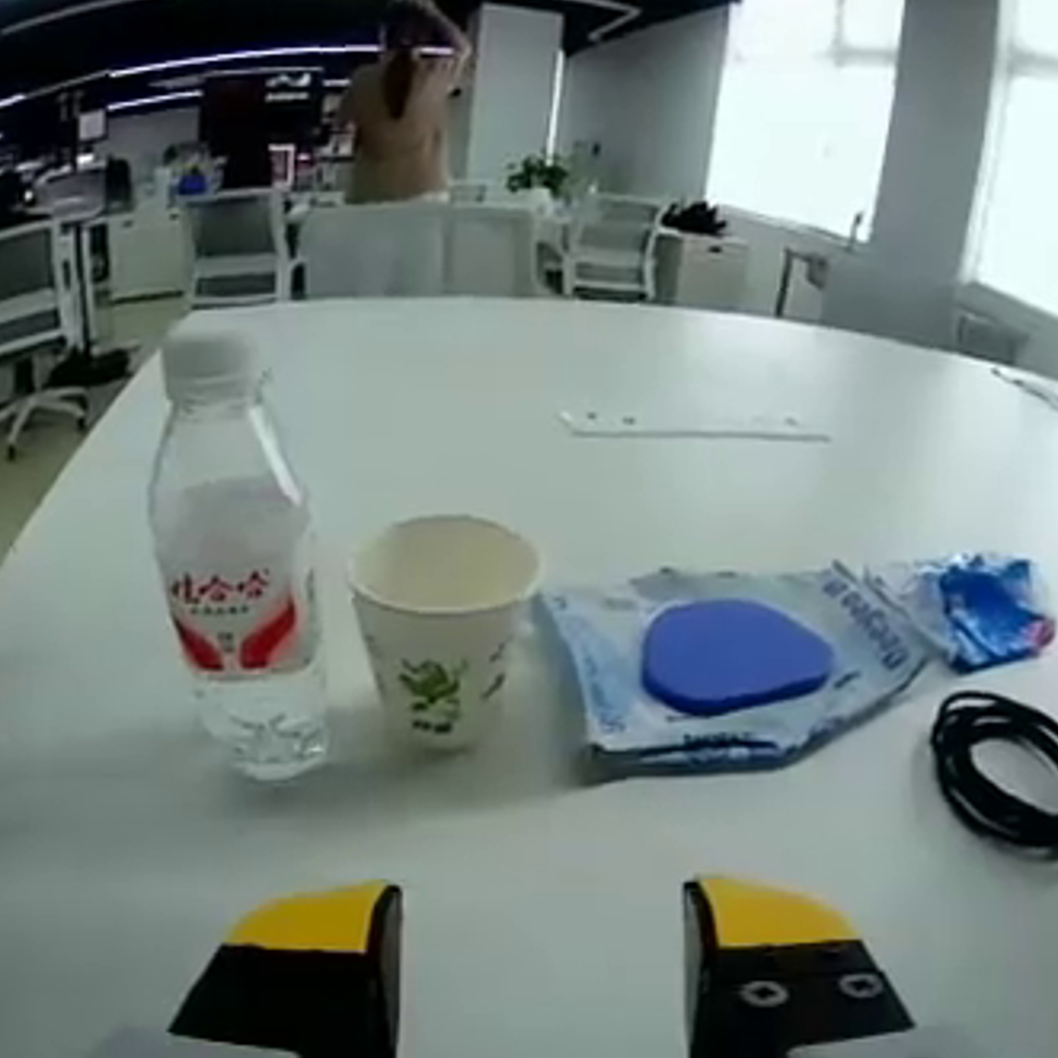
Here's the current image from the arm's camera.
- the paper cup longest dimension: 9 centimetres
- the broad white round table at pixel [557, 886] range from camera: 23 centimetres
- the paper cup aperture needed: 6 centimetres
- 3D dist the blue wipes pack at pixel [970, 602] to the broad white round table: 34 centimetres
- the blue wipes pack depth value: 39 centimetres
